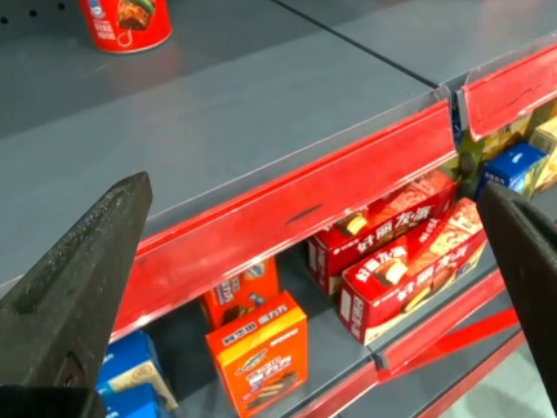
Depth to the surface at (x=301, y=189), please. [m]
Roughly 0.247 metres from the viewpoint.
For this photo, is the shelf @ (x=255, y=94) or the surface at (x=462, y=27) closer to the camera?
The closer one is the shelf @ (x=255, y=94).
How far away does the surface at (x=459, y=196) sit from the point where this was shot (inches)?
About 27.5 inches from the camera.
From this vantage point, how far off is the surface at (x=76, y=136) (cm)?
27.5 centimetres or so.
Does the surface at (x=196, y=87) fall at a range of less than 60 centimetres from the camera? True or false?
true
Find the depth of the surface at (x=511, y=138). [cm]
Somewhere near 67.9 centimetres.
